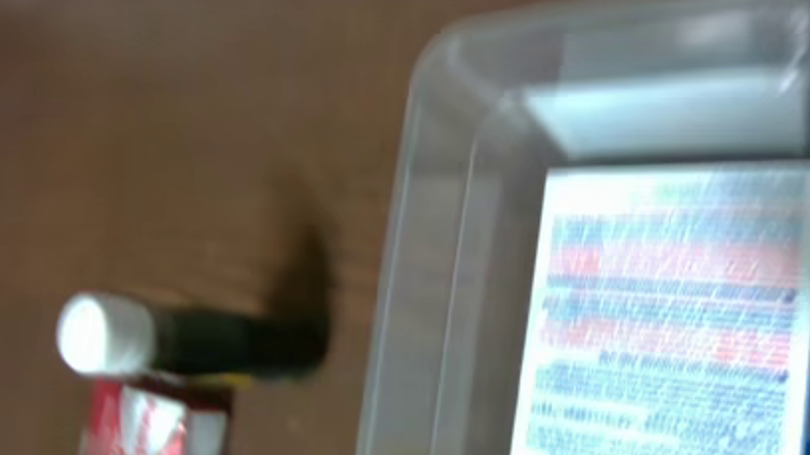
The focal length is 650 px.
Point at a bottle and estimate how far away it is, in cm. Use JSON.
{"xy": [128, 338], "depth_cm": 24.8}
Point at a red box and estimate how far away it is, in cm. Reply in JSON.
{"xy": [153, 440], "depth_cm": 33.9}
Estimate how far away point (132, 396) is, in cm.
35.4
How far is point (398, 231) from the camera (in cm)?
19.3
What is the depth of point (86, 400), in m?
0.43
